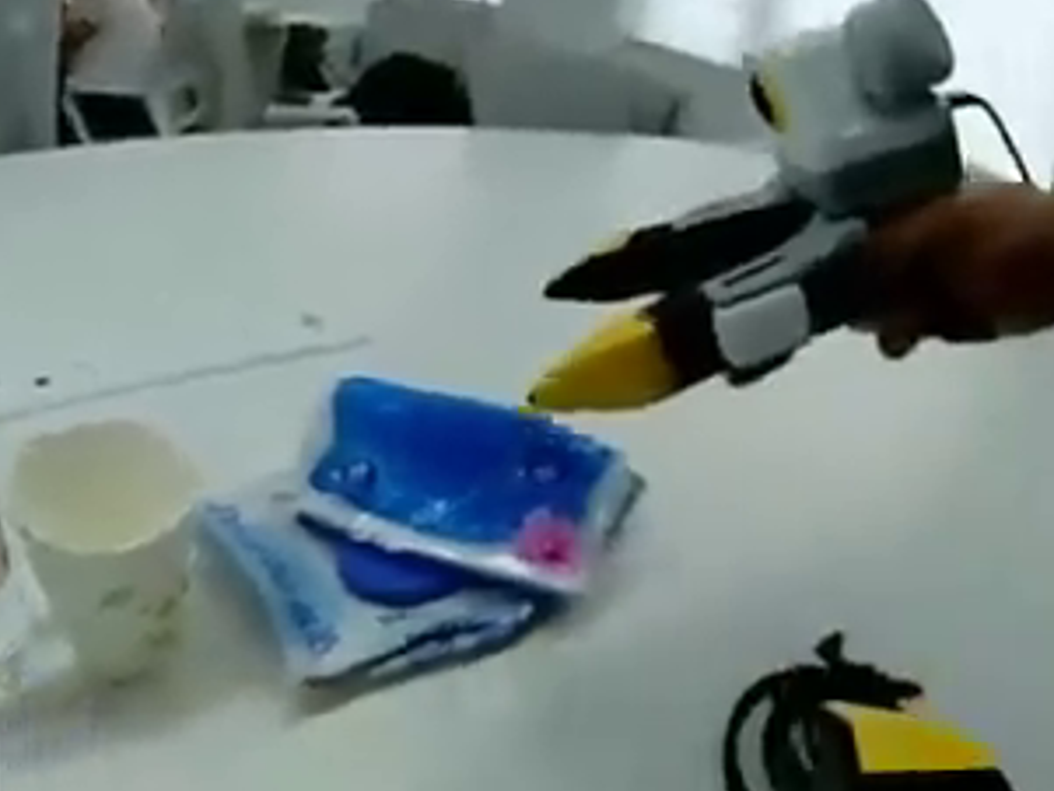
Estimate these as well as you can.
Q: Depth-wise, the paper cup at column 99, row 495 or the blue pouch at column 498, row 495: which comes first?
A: the paper cup
